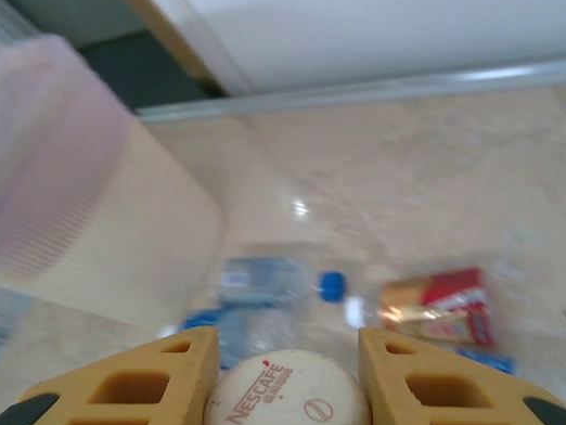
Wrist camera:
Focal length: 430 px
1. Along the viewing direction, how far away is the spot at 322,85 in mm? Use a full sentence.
The camera sees the spot at 322,85 at a depth of 749 mm.
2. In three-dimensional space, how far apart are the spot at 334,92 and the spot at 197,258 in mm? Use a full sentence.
Going straight from the spot at 334,92 to the spot at 197,258 covers 319 mm.
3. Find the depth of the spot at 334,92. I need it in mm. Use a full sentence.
The spot at 334,92 sits 645 mm from the camera.
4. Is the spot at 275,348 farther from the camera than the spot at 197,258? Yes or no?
No
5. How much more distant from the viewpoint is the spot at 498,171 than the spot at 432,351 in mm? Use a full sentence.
Subtracting the depth of the spot at 432,351 from that of the spot at 498,171 gives 379 mm.
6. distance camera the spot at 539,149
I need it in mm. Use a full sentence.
The z-distance from the camera to the spot at 539,149 is 448 mm.
